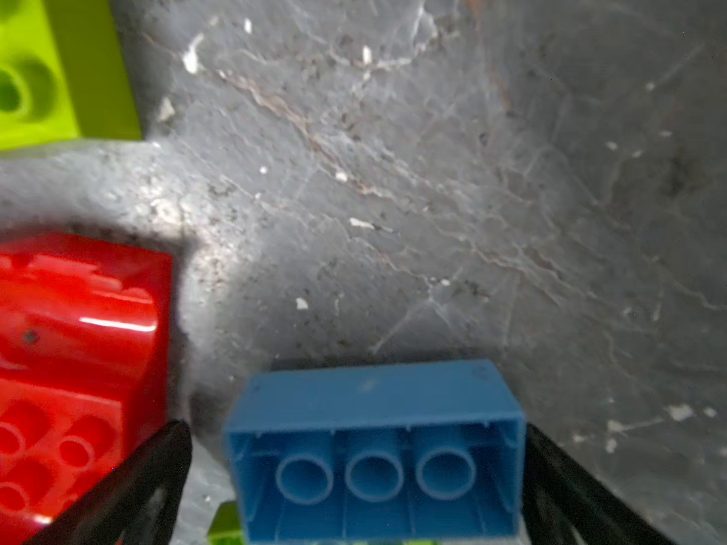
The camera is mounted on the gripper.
(1) offset fingertips→the lime green brick located at (x=11, y=67), gripper frame, all three axes
Measure in inches.
Solution: 2.3 inches to the left, then 3.5 inches up, then 0.1 inches forward
(2) Is the blue brick located at (x=377, y=453) less than 1.7 inches from the gripper's fingertips? Return a boolean.
Solution: true
